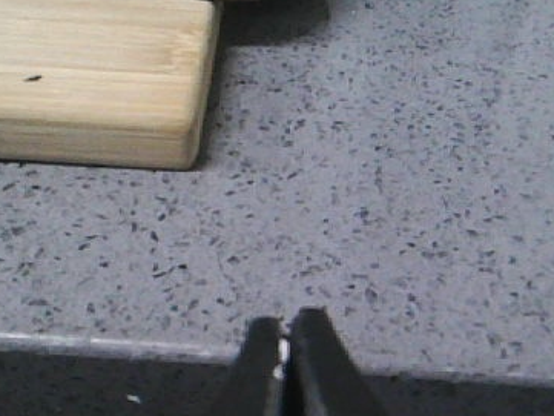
(1) The spot at (x=296, y=301): how much farther than the spot at (x=253, y=373) in inches?
Solution: Estimated 2.8 in.
(2) Tell me how far it is between the spot at (x=484, y=369) and the spot at (x=181, y=263). (in inches)
Solution: 2.7 in or so.
(3) I'm wondering how far the spot at (x=296, y=301) is from the spot at (x=332, y=389). (in inches)
Solution: Looks like 3.0 in.
(4) need distance the spot at (x=105, y=406) to the spot at (x=415, y=309)
(in inches)
Solution: I get 2.7 in.
(5) Estimate how far from the lens the spot at (x=415, y=309) is. (in inches)
Solution: Its depth is about 6.5 in.
(6) What's farther from the viewpoint: the spot at (x=332, y=389) or the spot at (x=484, y=369)?
Solution: I think the spot at (x=484, y=369).
(7) From the camera, how far is the spot at (x=181, y=263) in inches?
Solution: Around 6.7 in.
(8) how far away is the spot at (x=105, y=406) from the camera in this shot
(in inches)
Solution: That's 6.5 in.
